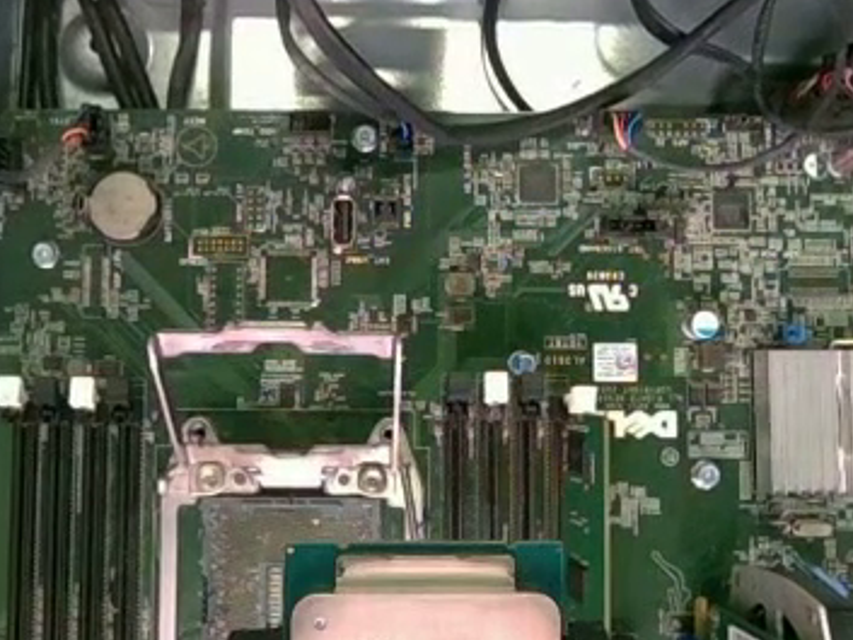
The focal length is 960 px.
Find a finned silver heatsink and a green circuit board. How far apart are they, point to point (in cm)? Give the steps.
Finned silver heatsink: at (837, 411), depth ≈ 27.2 cm
Green circuit board: at (552, 266), depth ≈ 28.5 cm
Gap in the image plane ≈ 9.0 cm
Depth gap = 28.5 − 27.2 = 1.3 cm
Distance = √(gap in the image plane² + depth gap²) = √(9.0² + 1.3²) = 9.1 cm
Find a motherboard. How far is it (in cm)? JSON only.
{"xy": [723, 382], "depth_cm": 28.1}
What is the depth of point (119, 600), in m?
0.272
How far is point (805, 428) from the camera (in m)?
0.272
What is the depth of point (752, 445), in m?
0.280
